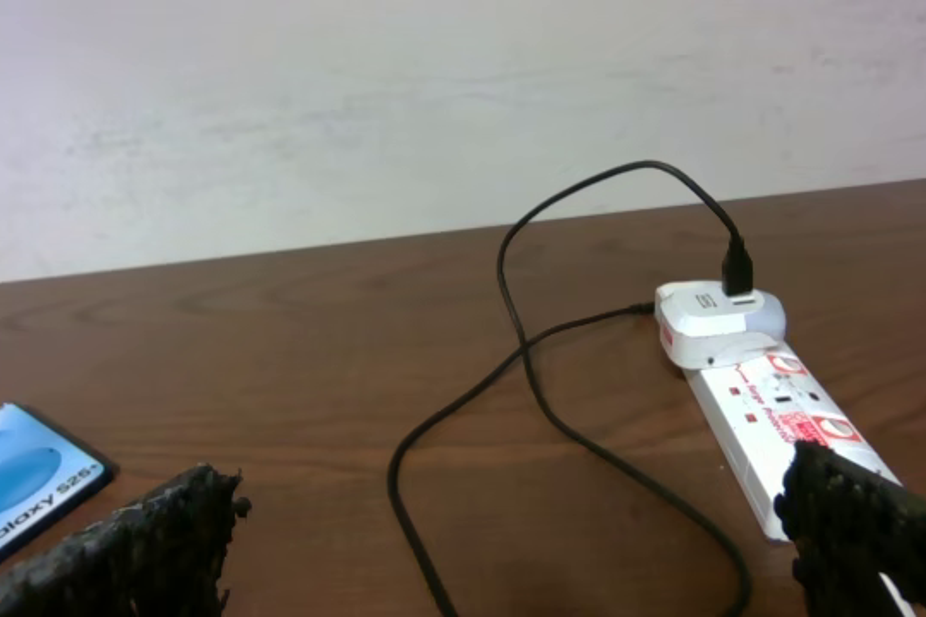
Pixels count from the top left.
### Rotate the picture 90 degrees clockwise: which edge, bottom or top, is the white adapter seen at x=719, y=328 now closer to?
bottom

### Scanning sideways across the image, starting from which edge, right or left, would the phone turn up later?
right

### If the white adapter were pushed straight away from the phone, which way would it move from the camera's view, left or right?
right

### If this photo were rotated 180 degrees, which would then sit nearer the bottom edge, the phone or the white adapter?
the white adapter

